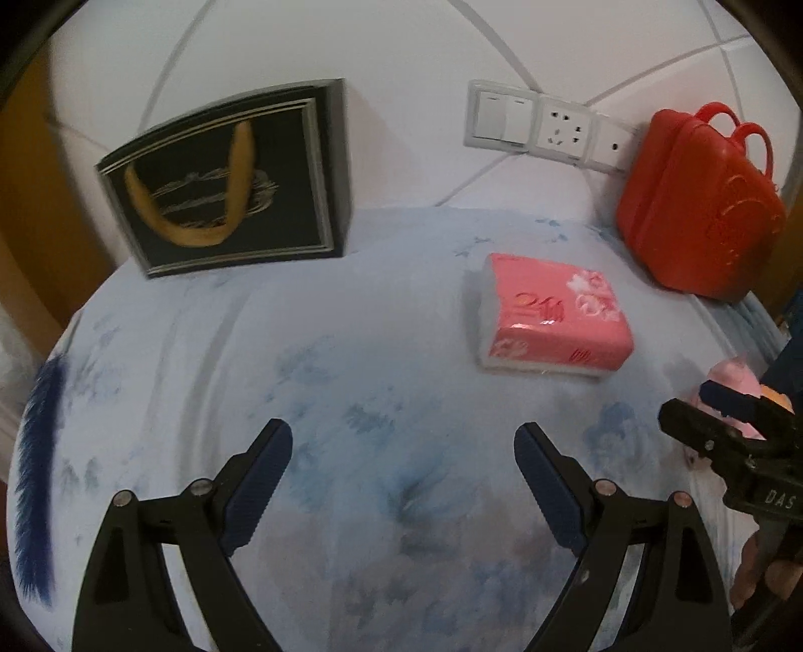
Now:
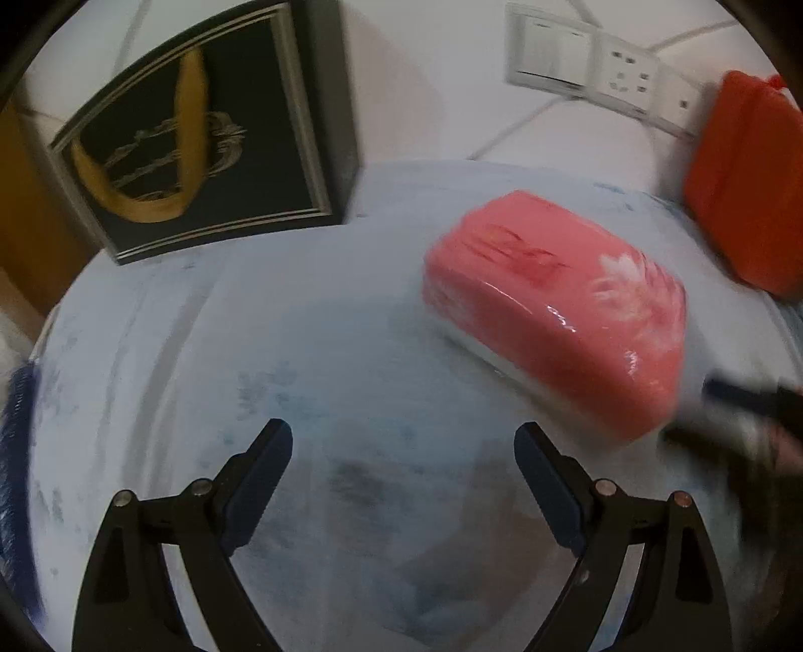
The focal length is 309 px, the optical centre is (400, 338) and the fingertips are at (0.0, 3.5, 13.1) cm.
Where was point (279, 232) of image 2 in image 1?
[294, 262]
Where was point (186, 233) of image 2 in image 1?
[217, 257]
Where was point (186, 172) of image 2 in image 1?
[231, 211]
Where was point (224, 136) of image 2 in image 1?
[262, 188]
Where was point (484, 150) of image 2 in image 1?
[447, 198]
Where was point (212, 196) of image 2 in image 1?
[246, 231]
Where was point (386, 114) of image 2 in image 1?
[372, 171]
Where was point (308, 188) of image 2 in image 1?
[318, 231]
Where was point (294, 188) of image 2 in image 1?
[309, 230]
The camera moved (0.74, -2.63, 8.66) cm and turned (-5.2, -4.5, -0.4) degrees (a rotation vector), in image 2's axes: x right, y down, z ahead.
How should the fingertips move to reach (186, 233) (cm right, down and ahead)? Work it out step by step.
Match in image 1: (217, 257)
Lens distortion: too large to triangulate
Depth by eye ≈ 20.5 cm
Right of the camera ≈ -18.1 cm
Down from the camera ≈ -8.9 cm
From the fingertips = (right, down, depth) - fingertips = (-18.1, -8.9, 20.5) - (0.0, 3.5, 13.1) = (-18.1, -12.4, 7.4) cm
Between the fingers? no
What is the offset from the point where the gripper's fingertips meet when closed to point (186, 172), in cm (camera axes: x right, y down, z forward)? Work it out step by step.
Match in image 1: (231, 211)
Lens distortion: too large to triangulate
Depth by eye ≈ 14.9 cm
Right of the camera ≈ -14.5 cm
Down from the camera ≈ -11.3 cm
From the fingertips = (right, down, depth) - fingertips = (-14.5, -11.3, 14.9) - (0.0, 3.5, 13.1) = (-14.5, -14.8, 1.8) cm
Between the fingers? no
